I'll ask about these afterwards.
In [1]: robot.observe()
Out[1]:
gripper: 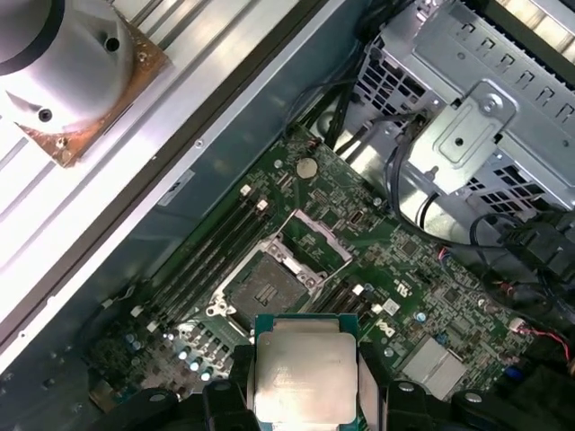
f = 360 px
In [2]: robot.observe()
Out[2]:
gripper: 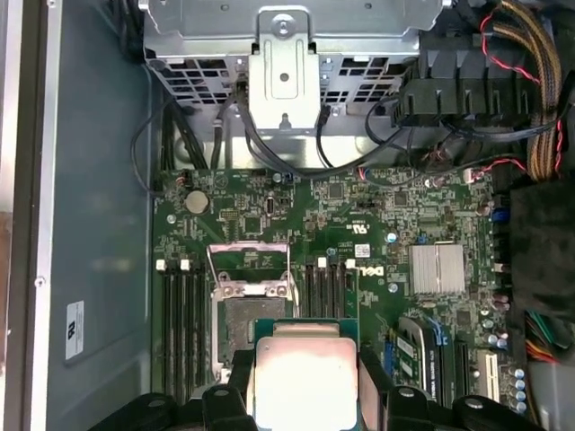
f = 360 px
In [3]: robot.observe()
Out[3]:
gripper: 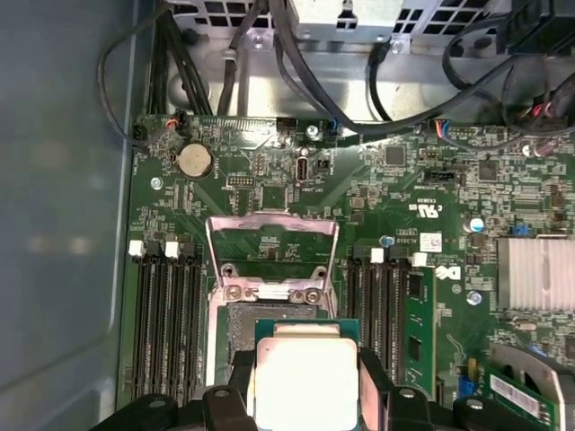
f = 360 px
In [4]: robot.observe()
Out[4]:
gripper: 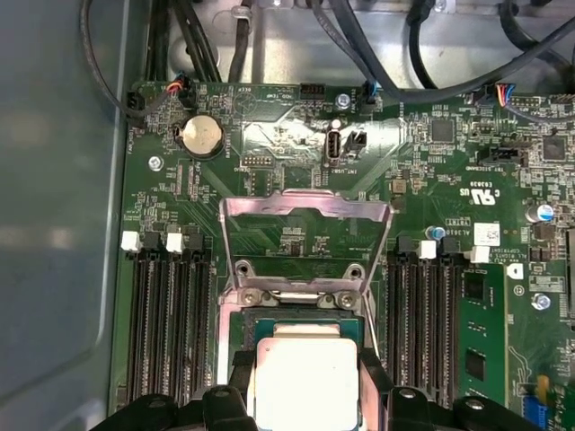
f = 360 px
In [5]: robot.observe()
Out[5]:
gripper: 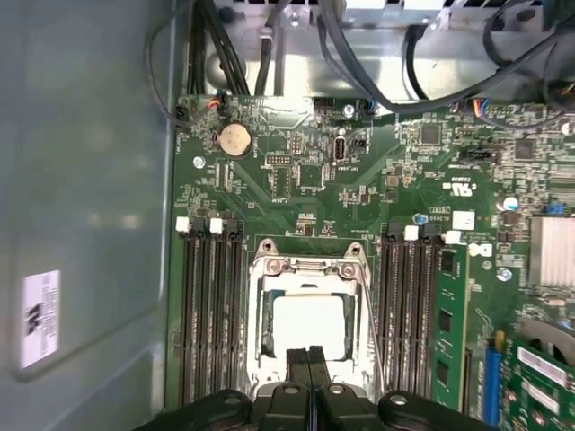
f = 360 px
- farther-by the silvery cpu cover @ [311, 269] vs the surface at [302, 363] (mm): 82
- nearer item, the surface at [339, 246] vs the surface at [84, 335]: surface at [84, 335]
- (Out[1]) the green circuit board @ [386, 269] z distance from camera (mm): 335
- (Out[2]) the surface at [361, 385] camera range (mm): 138
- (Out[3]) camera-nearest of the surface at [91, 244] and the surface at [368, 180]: surface at [91, 244]
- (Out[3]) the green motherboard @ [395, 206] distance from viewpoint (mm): 218
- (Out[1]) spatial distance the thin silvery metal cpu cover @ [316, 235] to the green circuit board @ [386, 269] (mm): 73
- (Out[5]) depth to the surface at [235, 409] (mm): 101
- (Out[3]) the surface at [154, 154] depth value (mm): 221
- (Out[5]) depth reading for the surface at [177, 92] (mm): 233
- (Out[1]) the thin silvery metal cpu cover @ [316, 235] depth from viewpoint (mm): 337
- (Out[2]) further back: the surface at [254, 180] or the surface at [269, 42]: surface at [254, 180]
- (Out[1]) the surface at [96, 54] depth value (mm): 317
